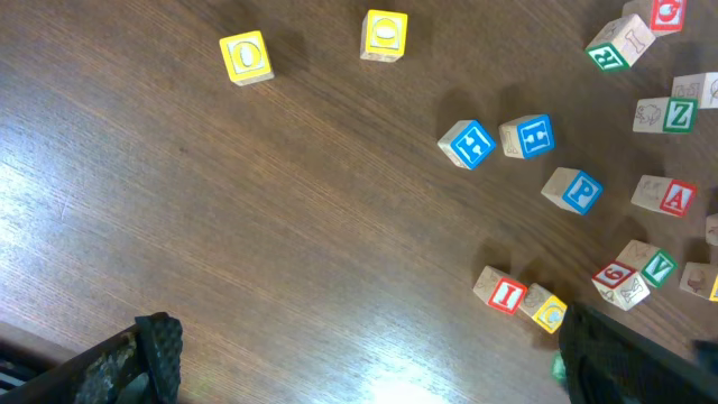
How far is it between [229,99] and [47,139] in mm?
144

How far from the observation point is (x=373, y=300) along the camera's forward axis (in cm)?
34.7

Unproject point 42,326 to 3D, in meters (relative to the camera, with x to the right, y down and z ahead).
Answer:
(-0.273, 0.106, 0.310)

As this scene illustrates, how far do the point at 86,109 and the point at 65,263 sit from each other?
0.426 ft

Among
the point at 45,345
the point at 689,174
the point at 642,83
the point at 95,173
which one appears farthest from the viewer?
the point at 689,174

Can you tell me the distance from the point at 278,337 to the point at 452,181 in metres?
0.218

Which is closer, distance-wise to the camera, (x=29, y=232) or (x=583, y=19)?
(x=29, y=232)

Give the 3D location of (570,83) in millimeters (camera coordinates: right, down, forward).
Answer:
(194, -109, 332)

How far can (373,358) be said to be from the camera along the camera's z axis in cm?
35.9

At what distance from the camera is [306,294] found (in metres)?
0.337

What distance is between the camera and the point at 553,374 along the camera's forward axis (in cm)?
39.3

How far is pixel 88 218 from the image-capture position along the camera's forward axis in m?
0.298

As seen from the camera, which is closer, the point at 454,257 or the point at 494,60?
the point at 494,60

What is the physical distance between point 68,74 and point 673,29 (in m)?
0.490

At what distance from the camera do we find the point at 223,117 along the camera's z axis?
0.977 feet

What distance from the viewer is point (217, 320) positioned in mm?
330

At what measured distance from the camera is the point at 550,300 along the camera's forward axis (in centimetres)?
33.8
